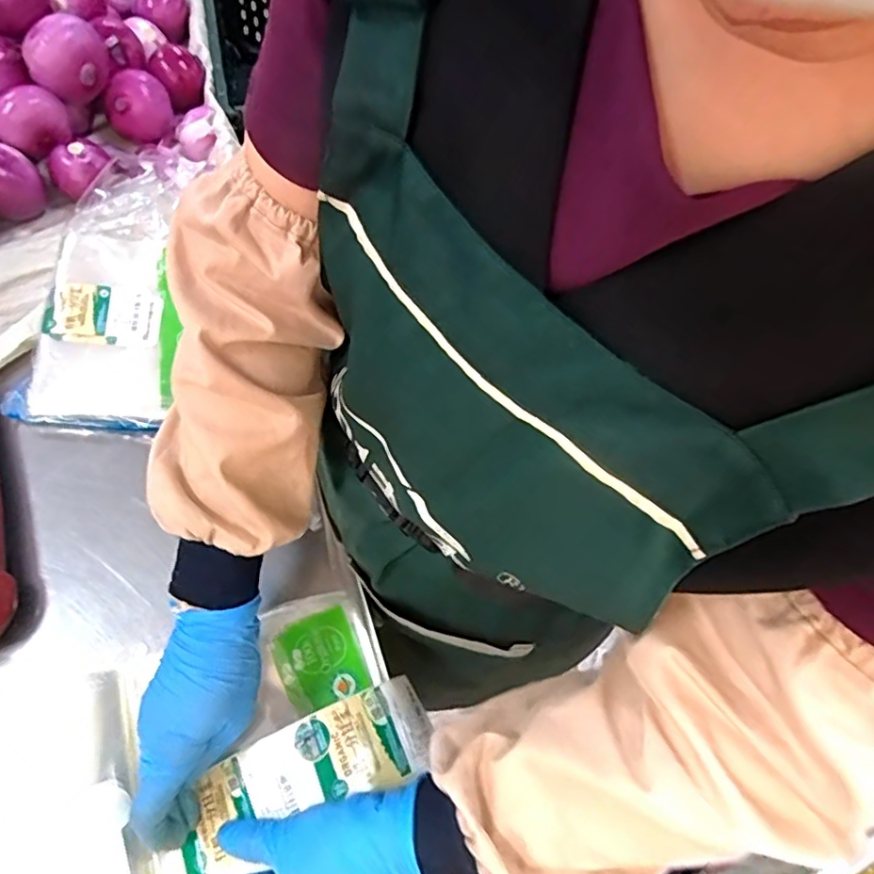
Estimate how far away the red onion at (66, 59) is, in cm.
66.1
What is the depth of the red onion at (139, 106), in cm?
72.7
